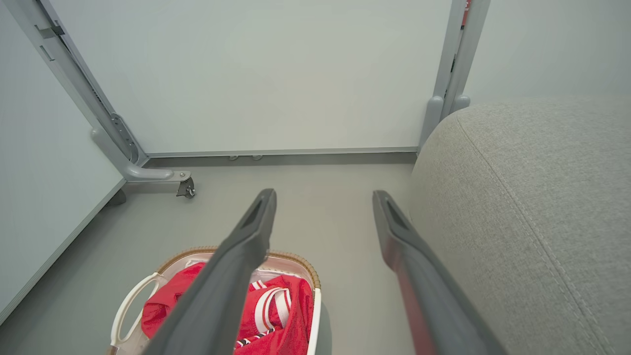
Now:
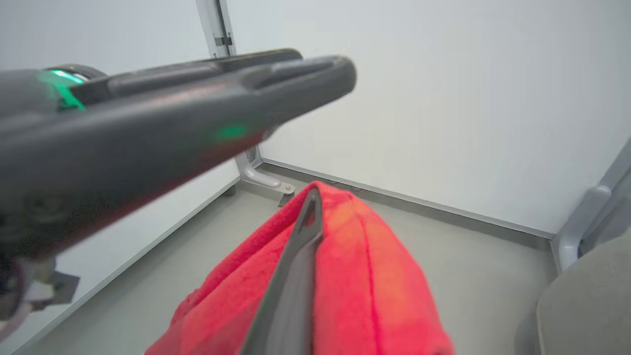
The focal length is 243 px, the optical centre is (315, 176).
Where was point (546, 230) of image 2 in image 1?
[410, 145]
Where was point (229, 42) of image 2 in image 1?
[61, 31]
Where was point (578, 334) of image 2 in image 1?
[424, 205]
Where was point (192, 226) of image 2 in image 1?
[83, 248]
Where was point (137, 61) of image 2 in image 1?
out of view
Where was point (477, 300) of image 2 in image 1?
[371, 215]
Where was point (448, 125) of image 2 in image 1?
[310, 74]
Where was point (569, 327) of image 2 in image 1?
[419, 203]
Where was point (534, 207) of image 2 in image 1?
[396, 128]
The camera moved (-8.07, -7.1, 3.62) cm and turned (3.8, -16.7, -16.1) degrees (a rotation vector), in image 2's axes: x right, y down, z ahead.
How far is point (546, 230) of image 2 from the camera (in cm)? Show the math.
In image 1: (410, 145)
Lens distortion: too large to triangulate
Depth ≈ 58.1 cm
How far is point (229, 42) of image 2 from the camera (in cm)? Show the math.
In image 1: (61, 31)
Lens distortion: too large to triangulate
Depth ≈ 72.3 cm
